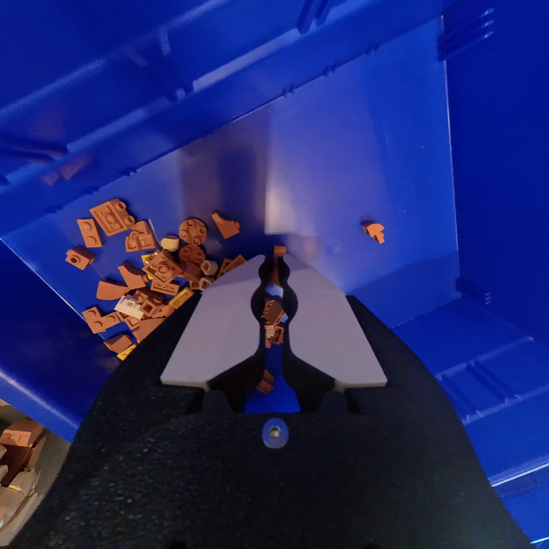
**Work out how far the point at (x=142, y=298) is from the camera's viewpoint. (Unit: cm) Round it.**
about 14 centimeters

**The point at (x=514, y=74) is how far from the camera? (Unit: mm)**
about 100 millimeters

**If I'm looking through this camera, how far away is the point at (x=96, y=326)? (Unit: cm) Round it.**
about 15 centimeters

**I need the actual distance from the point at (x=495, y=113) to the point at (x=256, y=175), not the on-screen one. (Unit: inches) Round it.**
about 5 inches

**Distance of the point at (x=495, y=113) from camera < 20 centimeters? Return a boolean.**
true

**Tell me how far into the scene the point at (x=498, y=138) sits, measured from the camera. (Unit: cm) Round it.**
about 12 centimeters

